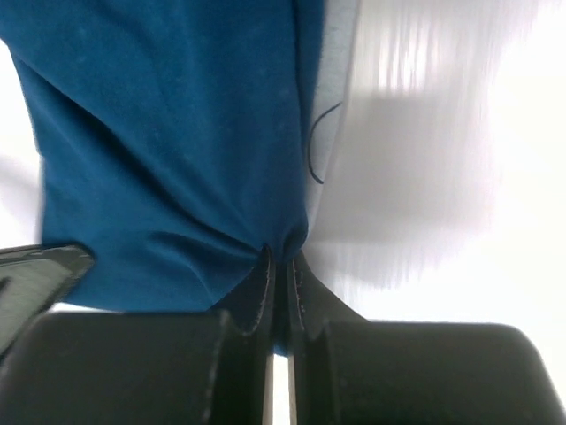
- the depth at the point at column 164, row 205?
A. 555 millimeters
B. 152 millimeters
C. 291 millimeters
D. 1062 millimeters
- B
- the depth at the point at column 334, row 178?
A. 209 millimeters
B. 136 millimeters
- B
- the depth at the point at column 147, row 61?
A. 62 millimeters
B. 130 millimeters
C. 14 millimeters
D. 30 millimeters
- B
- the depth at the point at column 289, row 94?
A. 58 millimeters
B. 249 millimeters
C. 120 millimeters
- C
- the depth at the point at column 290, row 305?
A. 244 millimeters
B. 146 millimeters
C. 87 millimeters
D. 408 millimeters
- C
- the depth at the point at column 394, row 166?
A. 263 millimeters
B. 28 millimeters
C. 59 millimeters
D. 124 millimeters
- D
